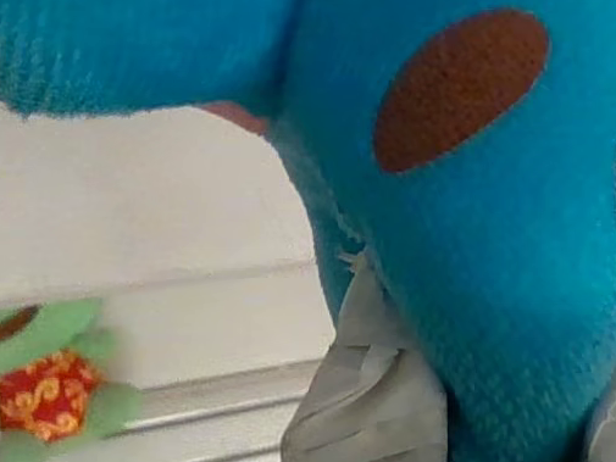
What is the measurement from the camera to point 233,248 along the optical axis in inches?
11.30

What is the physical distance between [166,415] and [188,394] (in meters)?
0.025

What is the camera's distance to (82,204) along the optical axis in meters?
0.279

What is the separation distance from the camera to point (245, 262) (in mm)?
287

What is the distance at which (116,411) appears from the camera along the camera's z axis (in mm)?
654

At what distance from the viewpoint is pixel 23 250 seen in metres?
0.270

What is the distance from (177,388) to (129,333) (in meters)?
0.063

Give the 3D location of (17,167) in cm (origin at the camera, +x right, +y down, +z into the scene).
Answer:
(-9.4, -2.1, 27.8)

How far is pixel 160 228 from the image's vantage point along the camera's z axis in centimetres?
28.3

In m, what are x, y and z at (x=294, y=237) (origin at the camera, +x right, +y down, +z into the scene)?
(-0.004, 0.002, 0.295)

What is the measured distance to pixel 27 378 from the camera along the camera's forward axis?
0.622m

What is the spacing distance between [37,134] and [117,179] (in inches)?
1.17

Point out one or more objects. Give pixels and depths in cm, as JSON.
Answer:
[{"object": "frog", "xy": [33, 380], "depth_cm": 62.2}]

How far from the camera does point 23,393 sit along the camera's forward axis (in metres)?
0.620

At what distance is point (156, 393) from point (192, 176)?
0.455m

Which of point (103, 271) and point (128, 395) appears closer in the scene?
point (103, 271)
